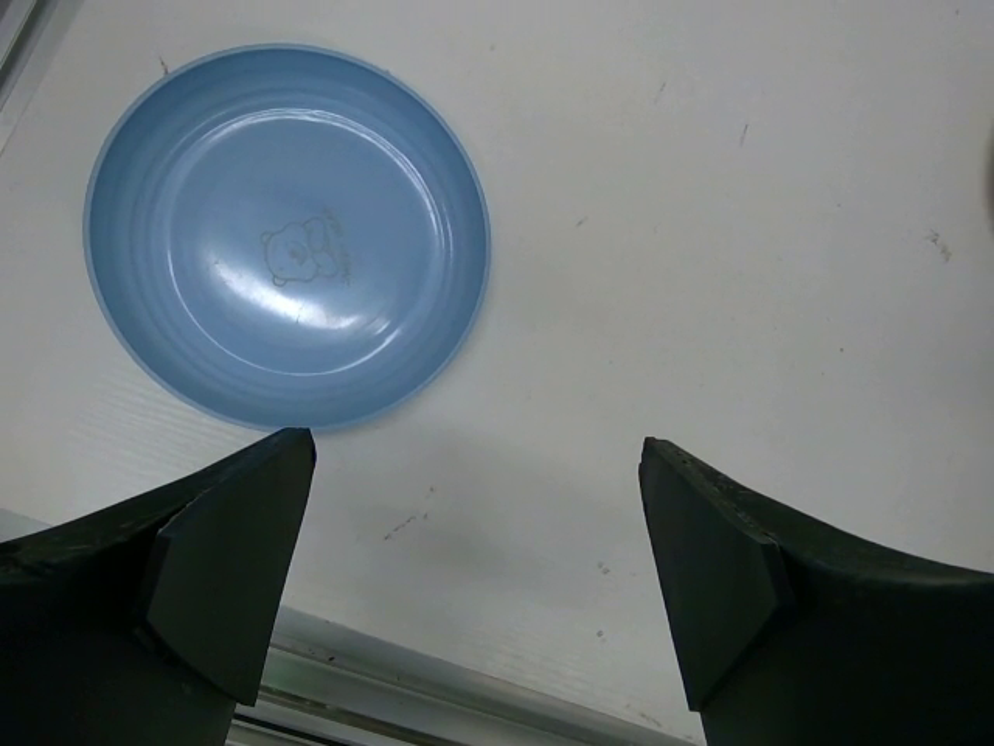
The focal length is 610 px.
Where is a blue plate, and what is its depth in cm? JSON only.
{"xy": [288, 232], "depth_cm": 32.6}
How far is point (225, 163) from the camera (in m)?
0.317
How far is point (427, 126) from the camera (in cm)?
33.0
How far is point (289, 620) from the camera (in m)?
0.332
